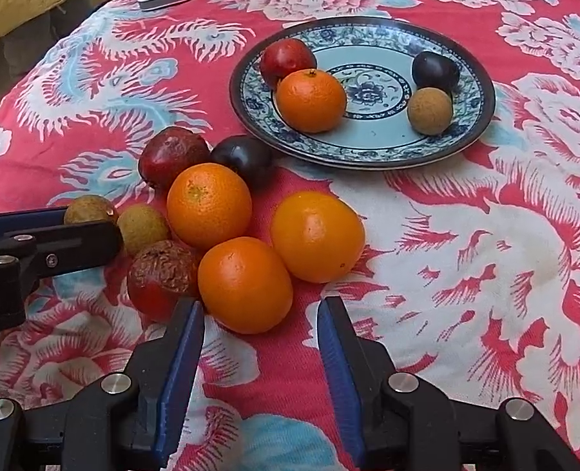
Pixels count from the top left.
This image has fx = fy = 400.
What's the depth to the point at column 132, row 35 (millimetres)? Roughly 292 millimetres
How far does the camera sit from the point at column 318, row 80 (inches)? Roughly 6.9 inches
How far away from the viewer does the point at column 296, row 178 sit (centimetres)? Roughly 18.1 centimetres
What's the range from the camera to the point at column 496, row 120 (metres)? Roughly 0.193 metres
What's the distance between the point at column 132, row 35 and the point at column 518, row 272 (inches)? Roughly 13.1 inches
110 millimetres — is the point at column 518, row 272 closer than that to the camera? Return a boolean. False
